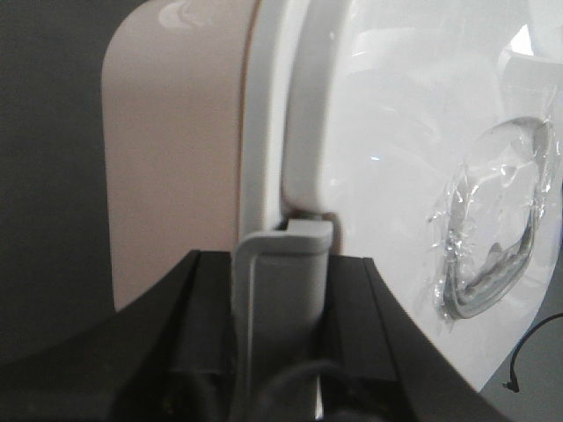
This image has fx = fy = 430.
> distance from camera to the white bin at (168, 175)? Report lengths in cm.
11.8 centimeters
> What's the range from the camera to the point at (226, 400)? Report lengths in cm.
8.5 centimeters
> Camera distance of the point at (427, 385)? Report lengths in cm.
6.6 centimeters
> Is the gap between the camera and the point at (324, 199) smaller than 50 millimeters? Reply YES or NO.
NO
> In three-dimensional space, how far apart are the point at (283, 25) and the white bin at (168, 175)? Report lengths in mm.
50 millimeters
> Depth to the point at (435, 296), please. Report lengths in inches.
7.0 inches
